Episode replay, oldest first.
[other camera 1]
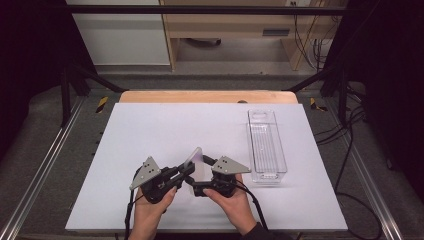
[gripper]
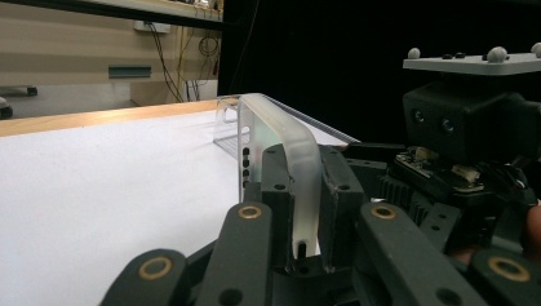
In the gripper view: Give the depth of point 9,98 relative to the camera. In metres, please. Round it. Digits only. 1.7
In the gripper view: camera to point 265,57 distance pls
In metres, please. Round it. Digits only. 1.5
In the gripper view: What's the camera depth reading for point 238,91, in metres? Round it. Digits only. 1.6
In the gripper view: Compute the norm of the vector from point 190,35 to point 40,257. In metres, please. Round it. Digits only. 1.6
